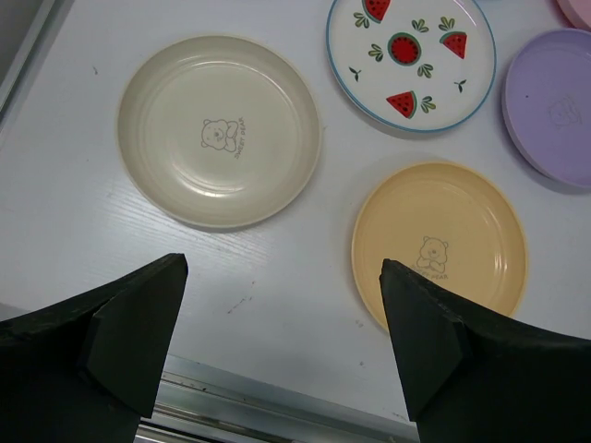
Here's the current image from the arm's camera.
Q1. how much further forward from the fingertips to the cream plate at [220, 129]
A1. about 233 mm

Q2. Does the cream plate at [220, 129] lie left or right of the jaws?
A2. left

